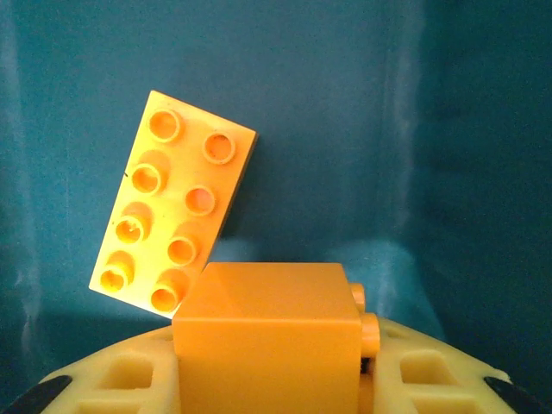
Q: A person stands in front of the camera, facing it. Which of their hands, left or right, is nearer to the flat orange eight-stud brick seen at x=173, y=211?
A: right
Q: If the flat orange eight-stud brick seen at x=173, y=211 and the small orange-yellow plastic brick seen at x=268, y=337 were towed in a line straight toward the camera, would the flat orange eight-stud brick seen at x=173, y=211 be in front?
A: no
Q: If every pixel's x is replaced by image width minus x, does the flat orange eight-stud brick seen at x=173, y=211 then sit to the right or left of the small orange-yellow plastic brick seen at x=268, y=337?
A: right
